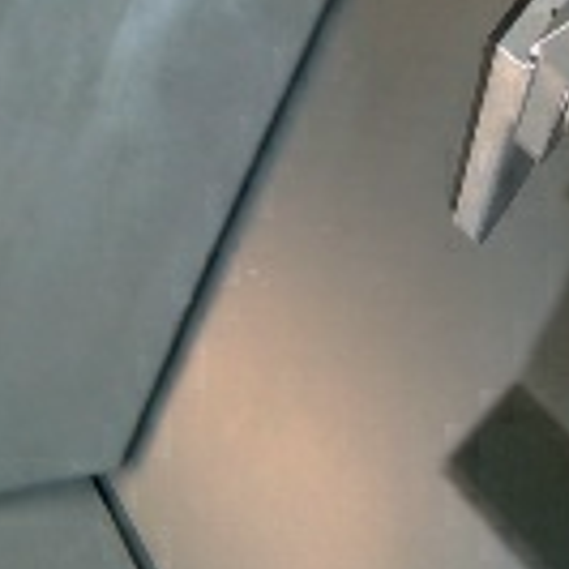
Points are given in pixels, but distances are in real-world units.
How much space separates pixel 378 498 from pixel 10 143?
21.4cm

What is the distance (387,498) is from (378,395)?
3.1 centimetres

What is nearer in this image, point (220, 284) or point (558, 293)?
point (558, 293)

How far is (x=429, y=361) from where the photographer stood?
27.7 centimetres

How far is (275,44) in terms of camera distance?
1.037 ft

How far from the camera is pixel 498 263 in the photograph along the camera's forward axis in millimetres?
263

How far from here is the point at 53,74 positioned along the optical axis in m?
0.32

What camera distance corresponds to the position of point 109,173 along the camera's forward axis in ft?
1.08

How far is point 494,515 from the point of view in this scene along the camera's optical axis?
0.22 meters

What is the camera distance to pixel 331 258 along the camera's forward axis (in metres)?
0.31

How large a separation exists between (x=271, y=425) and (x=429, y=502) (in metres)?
0.08

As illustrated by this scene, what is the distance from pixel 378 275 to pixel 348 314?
0.02m

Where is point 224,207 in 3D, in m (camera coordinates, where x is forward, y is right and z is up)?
(0.335, -0.030, 0.029)

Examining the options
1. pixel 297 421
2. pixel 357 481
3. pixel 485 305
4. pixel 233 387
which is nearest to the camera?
pixel 485 305

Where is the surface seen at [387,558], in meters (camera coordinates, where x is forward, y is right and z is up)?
(0.282, 0.042, -0.083)

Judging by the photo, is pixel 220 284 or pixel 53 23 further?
pixel 220 284

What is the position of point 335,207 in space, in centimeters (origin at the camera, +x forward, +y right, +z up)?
(30.9, 2.4, 2.7)

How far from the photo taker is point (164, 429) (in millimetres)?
361

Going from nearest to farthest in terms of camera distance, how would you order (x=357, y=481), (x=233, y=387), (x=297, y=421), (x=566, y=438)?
(x=566, y=438)
(x=357, y=481)
(x=297, y=421)
(x=233, y=387)

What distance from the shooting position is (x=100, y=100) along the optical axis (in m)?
0.32

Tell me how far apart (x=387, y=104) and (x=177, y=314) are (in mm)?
134

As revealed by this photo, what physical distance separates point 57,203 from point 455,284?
0.639 feet

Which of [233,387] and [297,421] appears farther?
[233,387]
